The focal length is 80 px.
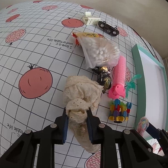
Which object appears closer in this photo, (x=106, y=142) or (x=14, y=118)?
(x=106, y=142)

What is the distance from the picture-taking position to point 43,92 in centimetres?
14.1

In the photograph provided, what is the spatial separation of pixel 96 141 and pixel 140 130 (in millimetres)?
90

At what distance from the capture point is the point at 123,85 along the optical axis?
15.9 centimetres

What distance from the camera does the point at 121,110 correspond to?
13.9 cm

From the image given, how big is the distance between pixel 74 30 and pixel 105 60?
14.9 centimetres

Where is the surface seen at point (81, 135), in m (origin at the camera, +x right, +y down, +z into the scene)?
(-0.002, 0.072, 0.103)

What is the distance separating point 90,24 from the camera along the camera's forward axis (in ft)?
0.752

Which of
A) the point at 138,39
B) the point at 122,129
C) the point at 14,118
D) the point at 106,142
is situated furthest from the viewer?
the point at 138,39

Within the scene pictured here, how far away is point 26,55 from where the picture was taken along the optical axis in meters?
0.151

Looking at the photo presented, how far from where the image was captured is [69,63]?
171 millimetres

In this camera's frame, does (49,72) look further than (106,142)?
Yes

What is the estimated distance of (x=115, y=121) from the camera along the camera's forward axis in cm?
14.7

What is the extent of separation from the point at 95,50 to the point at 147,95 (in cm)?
21.6

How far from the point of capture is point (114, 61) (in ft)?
0.452

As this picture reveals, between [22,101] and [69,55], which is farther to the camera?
[69,55]

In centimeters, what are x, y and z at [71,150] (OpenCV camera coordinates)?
(-2.1, 12.5, 12.2)

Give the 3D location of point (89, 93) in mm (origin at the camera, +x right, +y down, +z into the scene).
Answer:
(7, 13, 115)

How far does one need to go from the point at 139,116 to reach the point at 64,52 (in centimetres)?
23.7

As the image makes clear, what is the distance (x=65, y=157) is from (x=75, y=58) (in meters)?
0.208

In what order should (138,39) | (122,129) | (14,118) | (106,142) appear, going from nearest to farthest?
(106,142), (14,118), (122,129), (138,39)

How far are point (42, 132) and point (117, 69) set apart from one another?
17.6cm

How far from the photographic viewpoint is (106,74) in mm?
147
